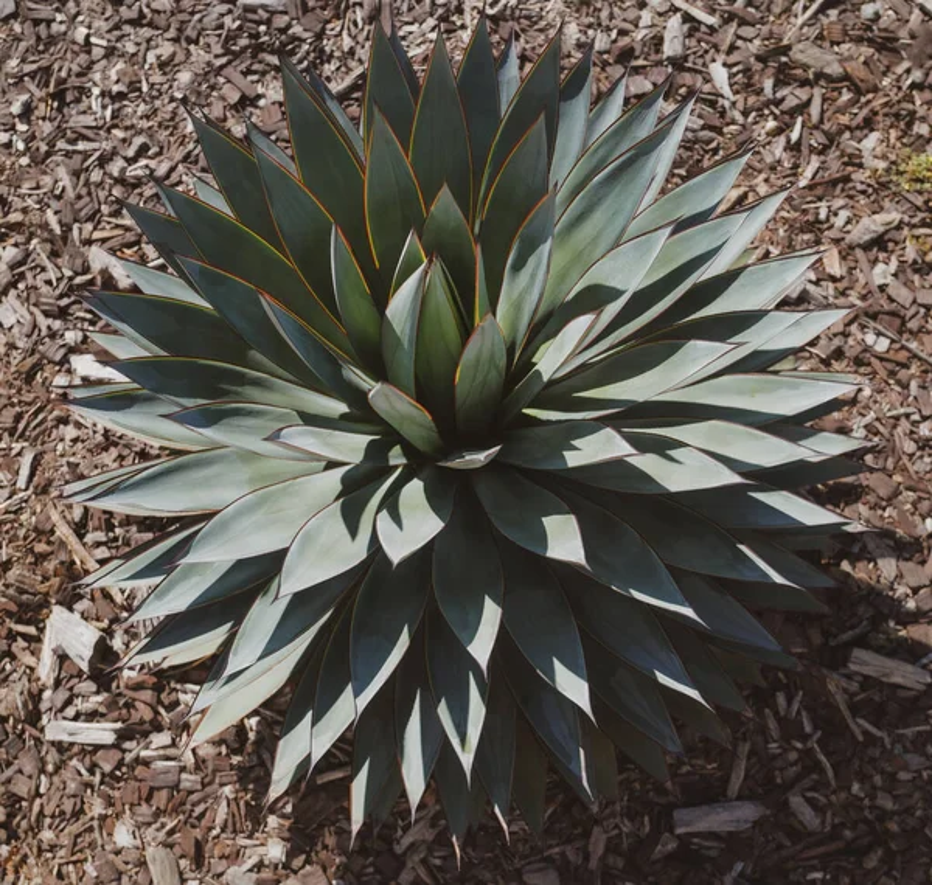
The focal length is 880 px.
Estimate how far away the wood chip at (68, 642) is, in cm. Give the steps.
Opposite edges: (75, 612), (48, 687)
Actual size: about 26.7 cm
Size in the image = sqrt((75 - 48)^2 + (687 - 612)^2) = 80 px
Depth = focal length * actual size / size in the image = 880 * 26.7 / 80 = 293.7 cm
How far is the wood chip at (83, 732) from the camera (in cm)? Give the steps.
Opposite edges: (43, 730), (119, 734)
Actual size: about 25.0 cm
Size in the image = sqrt((119 - 43)^2 + (734 - 730)^2) = 76 px
Depth = focal length * actual size / size in the image = 880 * 25.0 / 76 = 289.5 cm
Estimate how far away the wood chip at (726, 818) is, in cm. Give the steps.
Opposite edges: (672, 821), (767, 812)
Actual size: about 30.0 cm
Size in the image = sqrt((767 - 672)^2 + (821 - 812)^2) = 95 px
Depth = focal length * actual size / size in the image = 880 * 30.0 / 95 = 277.9 cm
